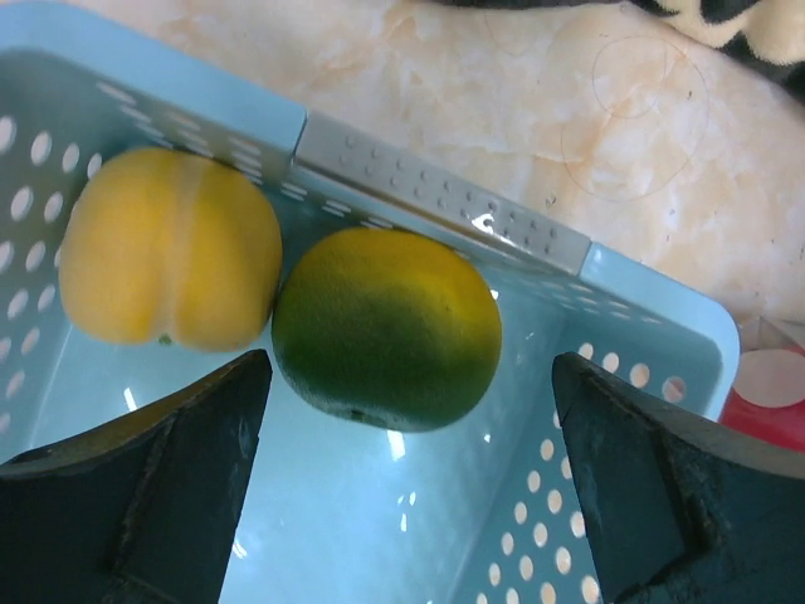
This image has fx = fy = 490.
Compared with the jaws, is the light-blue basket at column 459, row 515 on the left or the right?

The answer is right.

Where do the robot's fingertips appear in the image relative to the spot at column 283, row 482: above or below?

In the image, the robot's fingertips are above the spot at column 283, row 482.

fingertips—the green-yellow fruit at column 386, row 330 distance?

I'd put it at 1.8 cm.

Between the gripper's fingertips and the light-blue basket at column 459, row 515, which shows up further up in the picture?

The gripper's fingertips are further up in the picture.

